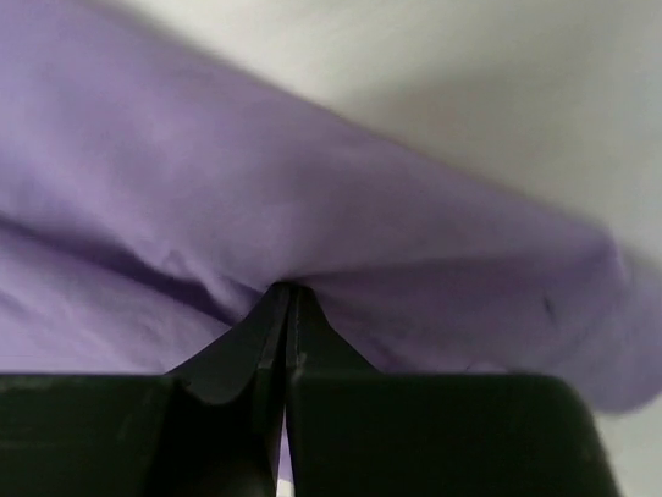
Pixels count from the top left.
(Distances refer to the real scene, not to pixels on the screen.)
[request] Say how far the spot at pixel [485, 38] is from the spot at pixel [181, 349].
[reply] Approximately 13.7 centimetres.
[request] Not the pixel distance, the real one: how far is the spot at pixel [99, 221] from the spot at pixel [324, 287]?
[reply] Around 7.2 centimetres.
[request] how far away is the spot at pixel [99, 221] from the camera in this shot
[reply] Somewhere near 14.3 centimetres.
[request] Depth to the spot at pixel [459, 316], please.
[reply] Close to 15.0 centimetres.
